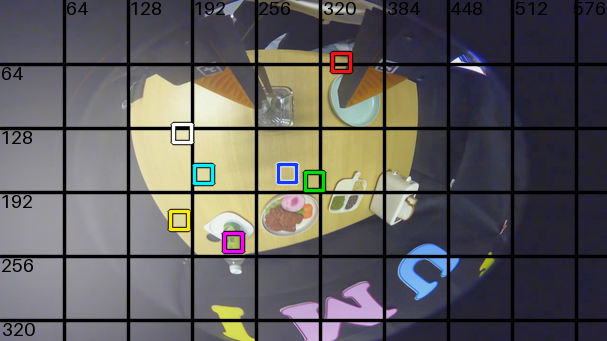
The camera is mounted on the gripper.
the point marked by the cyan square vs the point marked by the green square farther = The point marked by the green square.
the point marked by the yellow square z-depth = 371 millimeters.
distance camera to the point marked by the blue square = 447 millimeters.
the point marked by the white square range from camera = 286 millimeters.
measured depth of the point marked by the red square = 362 millimeters.
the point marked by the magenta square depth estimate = 346 millimeters.
